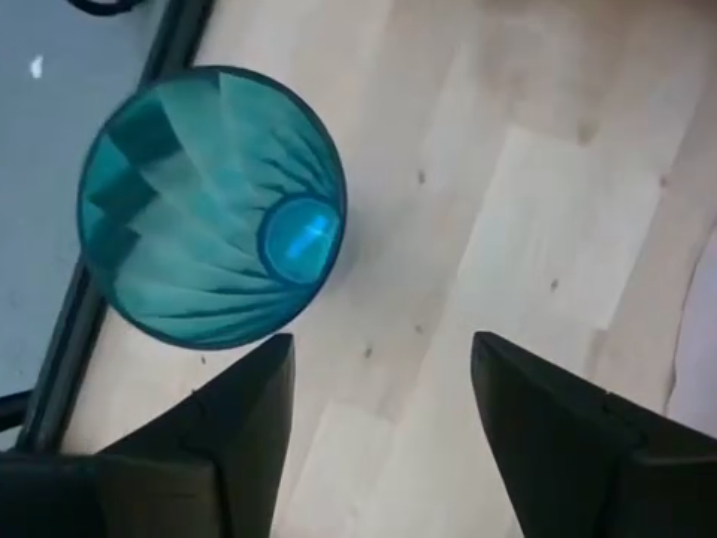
Q1. Please tell me the depth of the spot at pixel (531, 277) as seen from the camera. Reply in plain English.
A1. The distance between the lens and the spot at pixel (531, 277) is 29.2 cm.

Q2. which of the spot at pixel (356, 420) and the spot at pixel (220, 84) does the camera see from farther away
Reply in plain English.
A2. Of the pair the spot at pixel (356, 420) and the spot at pixel (220, 84), the one farther out is the spot at pixel (356, 420).

Q3. What depth does the camera see the spot at pixel (380, 277) at? Reply in plain English.
A3. The spot at pixel (380, 277) is at a depth of 30.2 cm.

Q4. Quick check: how far is the spot at pixel (538, 302) from the spot at pixel (643, 233)? Reply in plain English.
A4. Measured in 3D, the distance from the spot at pixel (538, 302) to the spot at pixel (643, 233) is 7.1 cm.

Q5. Is the spot at pixel (643, 233) nearer than 70 cm to the camera or not? Yes or no?
A5. yes

